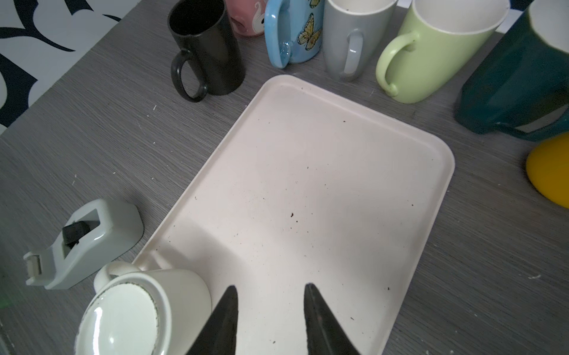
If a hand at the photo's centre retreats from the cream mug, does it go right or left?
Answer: right
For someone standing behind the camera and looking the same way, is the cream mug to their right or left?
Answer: left
